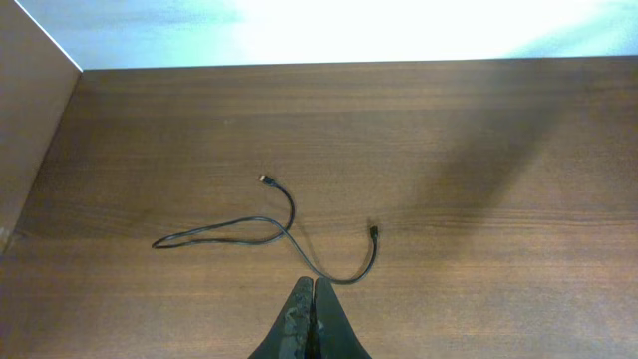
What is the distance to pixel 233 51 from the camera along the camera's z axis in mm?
744

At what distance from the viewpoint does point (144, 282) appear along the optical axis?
546mm

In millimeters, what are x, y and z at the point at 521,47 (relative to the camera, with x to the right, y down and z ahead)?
(471, -310, 747)

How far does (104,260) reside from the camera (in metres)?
0.564

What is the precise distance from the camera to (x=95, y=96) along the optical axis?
0.738m

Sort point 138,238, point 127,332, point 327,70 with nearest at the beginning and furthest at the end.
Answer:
1. point 127,332
2. point 138,238
3. point 327,70

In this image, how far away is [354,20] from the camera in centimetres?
68.0

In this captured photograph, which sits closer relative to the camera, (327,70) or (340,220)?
(340,220)

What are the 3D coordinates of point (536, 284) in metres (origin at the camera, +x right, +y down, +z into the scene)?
(0.362, 0.174, 0.535)

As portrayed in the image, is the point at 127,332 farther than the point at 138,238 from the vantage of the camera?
No

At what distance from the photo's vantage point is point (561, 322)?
50.8 centimetres

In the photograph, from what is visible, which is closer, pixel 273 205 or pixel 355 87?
pixel 273 205

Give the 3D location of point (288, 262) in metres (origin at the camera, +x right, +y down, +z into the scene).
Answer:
(-0.054, 0.142, 0.558)

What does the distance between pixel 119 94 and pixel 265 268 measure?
54.2cm

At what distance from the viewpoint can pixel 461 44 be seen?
0.738 meters

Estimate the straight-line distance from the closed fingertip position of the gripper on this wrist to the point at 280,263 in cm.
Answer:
48.0

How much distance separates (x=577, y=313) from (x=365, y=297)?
1.116ft

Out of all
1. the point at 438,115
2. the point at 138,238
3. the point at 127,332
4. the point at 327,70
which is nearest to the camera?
the point at 127,332

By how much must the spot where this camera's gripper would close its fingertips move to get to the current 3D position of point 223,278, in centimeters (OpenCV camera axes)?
(-16.2, 13.3, 45.3)

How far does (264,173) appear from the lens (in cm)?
64.1

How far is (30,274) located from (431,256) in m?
0.695

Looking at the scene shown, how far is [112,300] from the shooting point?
0.534 metres

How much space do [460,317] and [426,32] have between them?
1.898ft

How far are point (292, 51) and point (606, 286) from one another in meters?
0.750

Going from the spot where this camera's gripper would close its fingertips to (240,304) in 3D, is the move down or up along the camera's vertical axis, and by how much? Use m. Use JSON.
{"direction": "down", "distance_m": 0.170}

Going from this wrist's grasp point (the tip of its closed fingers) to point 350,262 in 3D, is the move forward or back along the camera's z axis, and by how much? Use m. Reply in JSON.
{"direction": "forward", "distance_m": 0.462}

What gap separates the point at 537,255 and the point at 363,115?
1.378 ft
